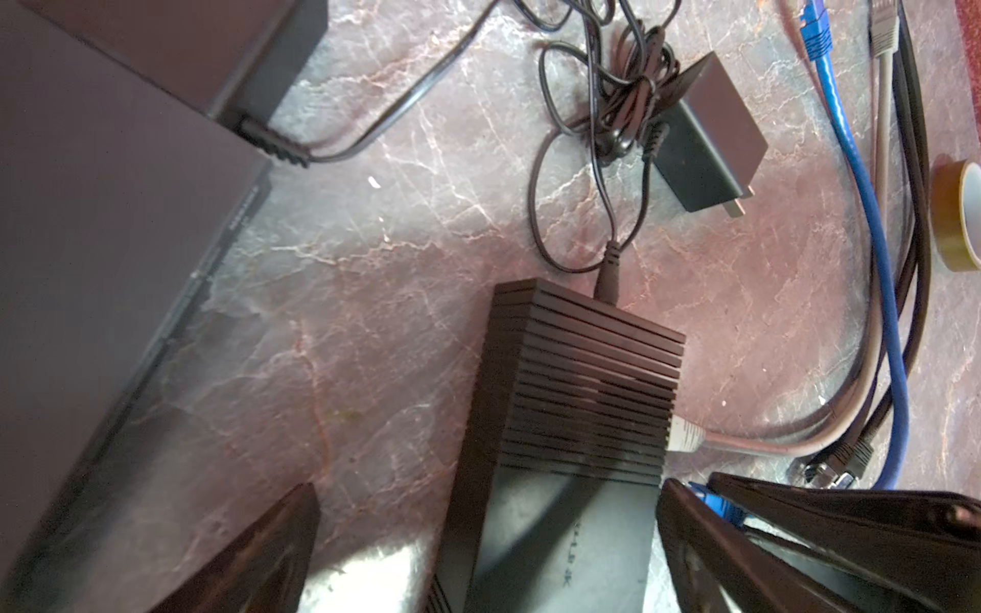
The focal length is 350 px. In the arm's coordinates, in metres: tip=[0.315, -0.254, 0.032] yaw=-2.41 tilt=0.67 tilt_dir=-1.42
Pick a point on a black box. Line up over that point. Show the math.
Black box: pixel (546, 541)
Where the gripper would land: (483, 504)
Error right in the picture ≈ 0.018 m
Error up in the picture ≈ -0.012 m
Picture right, in the arm's axes = (cos(yaw), sin(yaw)) = (cos(-2.41), sin(-2.41)) = (-0.744, -0.668)
Picture up, in the arm's axes = (-sin(yaw), cos(yaw)) = (0.668, -0.744)
Move = error right × picture right + error up × picture up = 0.018 × (-0.744, -0.668) + (-0.012) × (0.668, -0.744) = (-0.021, -0.003) m
Goal = tip + move = (0.315, -0.254) + (-0.021, -0.003) = (0.294, -0.257) m
Length of the move = √((-0.021)² + (-0.003)²) = 0.021 m
Lined up to begin with (within 0.02 m)? 0.021 ≥ 0.02, so no
